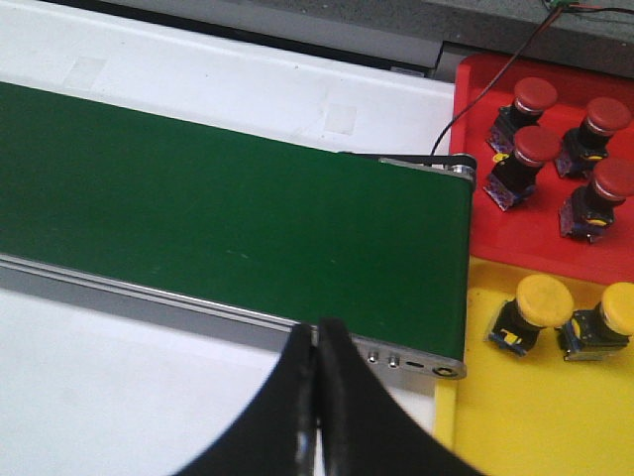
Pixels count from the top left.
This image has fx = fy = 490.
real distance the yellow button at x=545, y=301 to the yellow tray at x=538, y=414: 9.6 centimetres
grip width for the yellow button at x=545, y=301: 3.6 centimetres
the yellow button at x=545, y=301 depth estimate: 32.7 centimetres
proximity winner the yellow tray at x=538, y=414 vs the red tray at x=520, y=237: The yellow tray
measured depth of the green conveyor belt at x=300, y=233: 35.6 centimetres
